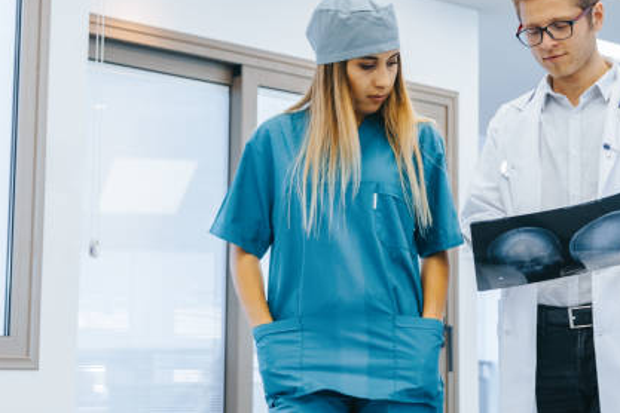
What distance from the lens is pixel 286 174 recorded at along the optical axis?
1.85 metres

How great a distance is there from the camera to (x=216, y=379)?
4.76m

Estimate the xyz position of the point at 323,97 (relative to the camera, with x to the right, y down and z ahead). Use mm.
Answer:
(22, -181, 1871)

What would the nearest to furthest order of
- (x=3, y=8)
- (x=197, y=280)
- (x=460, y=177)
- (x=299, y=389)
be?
1. (x=299, y=389)
2. (x=3, y=8)
3. (x=197, y=280)
4. (x=460, y=177)

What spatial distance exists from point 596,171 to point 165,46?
2927 millimetres

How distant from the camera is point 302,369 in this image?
1.77m

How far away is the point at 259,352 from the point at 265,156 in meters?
0.32

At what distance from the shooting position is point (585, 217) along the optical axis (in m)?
1.74

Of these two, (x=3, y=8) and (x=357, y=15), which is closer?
(x=357, y=15)

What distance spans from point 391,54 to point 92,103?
107 inches

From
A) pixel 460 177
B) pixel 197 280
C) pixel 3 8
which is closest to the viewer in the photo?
pixel 3 8

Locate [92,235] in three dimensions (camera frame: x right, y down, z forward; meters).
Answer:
(-0.83, 0.11, 4.38)

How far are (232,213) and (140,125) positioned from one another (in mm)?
2783

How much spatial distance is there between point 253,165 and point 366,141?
0.19 meters

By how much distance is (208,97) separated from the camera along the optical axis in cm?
485

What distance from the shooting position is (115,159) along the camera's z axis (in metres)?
4.52

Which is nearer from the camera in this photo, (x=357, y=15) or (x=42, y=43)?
(x=357, y=15)

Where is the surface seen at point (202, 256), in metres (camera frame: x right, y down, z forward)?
(-0.45, 0.21, 4.76)

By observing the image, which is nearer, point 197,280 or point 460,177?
point 197,280

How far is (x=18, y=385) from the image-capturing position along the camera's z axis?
11.8 ft

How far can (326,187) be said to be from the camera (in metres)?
1.82

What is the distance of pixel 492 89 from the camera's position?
294 inches

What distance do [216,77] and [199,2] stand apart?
35 cm
